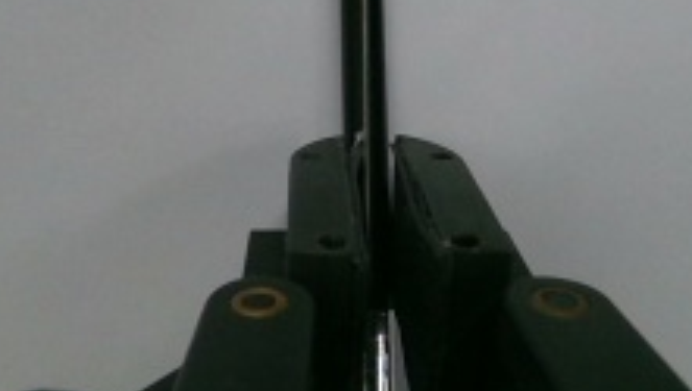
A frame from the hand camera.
Q: What's the camera's distance to pixel (139,17)?
A: 11.5 cm or so.
Q: Taking depth into account, what's the distance between pixel (655,57) and pixel (643,270)?
A: Approximately 3.7 cm.
Q: Is pixel (496,239) further away from the camera than pixel (577,42)? Yes or no?
A: no
Q: What's the depth to pixel (643,270)?
A: I'd estimate 11.5 cm.
Q: How far does pixel (655,57) lie from the point of view of this shot?
A: 12.0 cm from the camera.
Q: How far does the camera sit from pixel (634,114)?
A: 11.8 cm.
